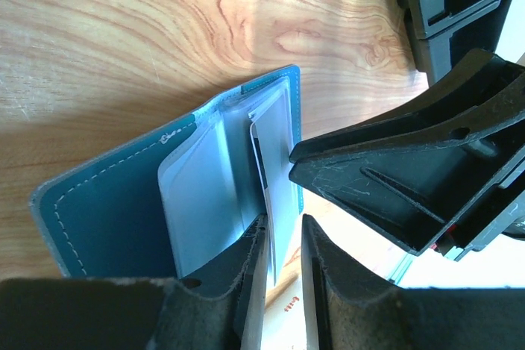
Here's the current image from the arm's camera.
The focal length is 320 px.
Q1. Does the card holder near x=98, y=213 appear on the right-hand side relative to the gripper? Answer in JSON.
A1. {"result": false}

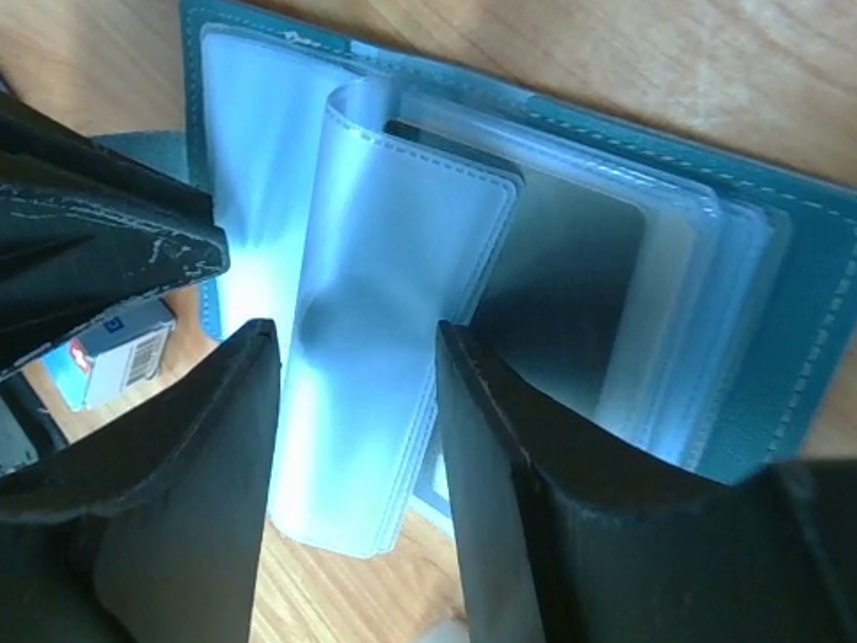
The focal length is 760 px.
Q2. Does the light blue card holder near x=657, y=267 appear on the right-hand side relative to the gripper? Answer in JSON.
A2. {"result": true}

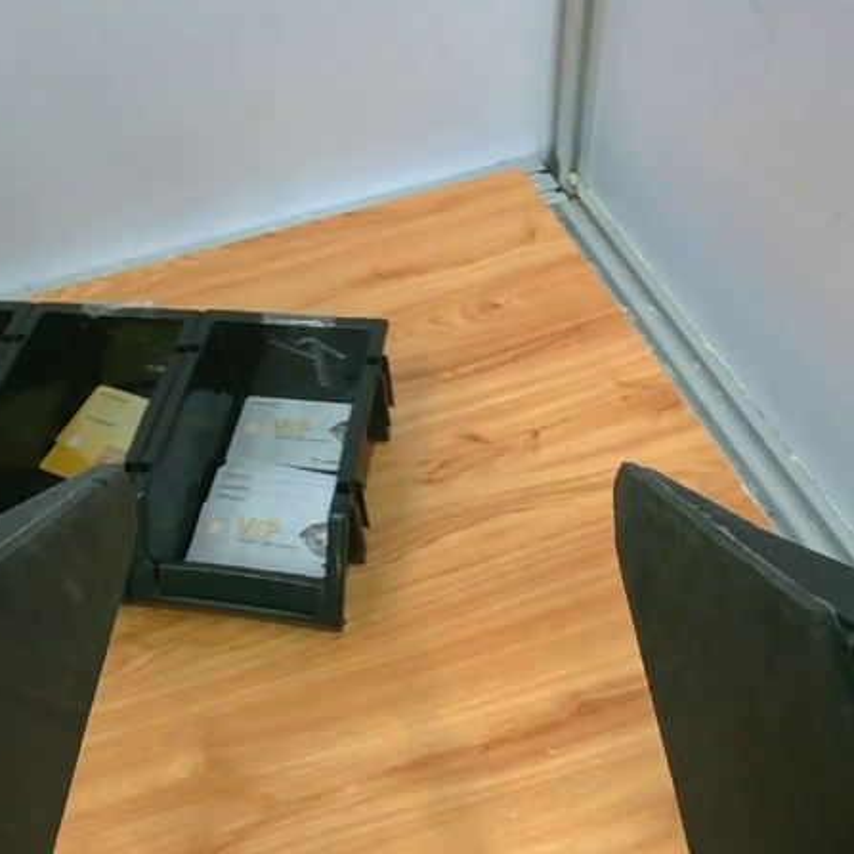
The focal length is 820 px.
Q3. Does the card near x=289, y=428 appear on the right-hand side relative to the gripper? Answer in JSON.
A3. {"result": false}

